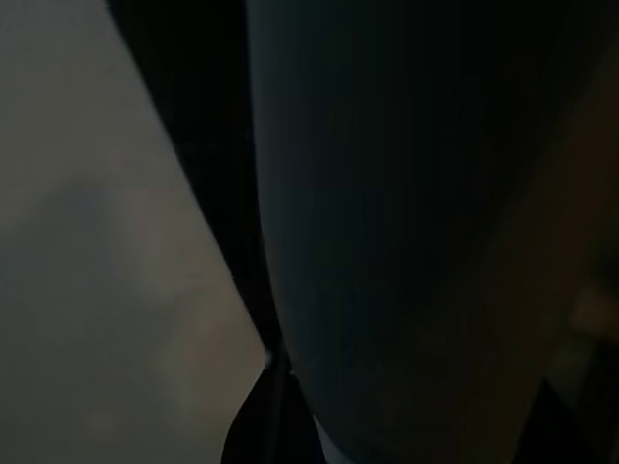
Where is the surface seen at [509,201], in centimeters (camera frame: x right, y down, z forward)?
(1.6, -0.2, 4.3)

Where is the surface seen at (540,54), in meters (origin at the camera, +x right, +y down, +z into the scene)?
(0.016, -0.013, 0.039)

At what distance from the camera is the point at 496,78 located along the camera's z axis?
0.04 m

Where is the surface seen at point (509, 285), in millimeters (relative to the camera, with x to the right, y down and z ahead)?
(18, 5, 50)

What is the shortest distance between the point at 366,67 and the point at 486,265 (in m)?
0.02

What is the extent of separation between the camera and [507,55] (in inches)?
1.56

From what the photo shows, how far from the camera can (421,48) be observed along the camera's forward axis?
4.0 cm

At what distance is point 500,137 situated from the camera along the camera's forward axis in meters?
0.04

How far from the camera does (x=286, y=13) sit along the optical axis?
1.74 inches

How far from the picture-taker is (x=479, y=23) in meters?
0.04

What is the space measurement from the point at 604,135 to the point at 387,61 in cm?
1.7

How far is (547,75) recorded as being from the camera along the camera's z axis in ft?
0.13

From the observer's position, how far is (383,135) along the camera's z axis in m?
0.04

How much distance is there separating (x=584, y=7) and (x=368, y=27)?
1.5cm

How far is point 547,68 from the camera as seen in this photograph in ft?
0.13
